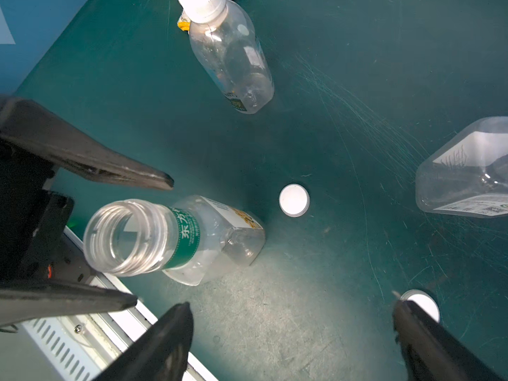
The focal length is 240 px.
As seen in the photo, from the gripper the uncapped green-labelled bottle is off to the left.
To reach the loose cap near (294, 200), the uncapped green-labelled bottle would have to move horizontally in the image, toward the right.
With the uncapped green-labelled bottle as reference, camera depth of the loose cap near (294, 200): farther.
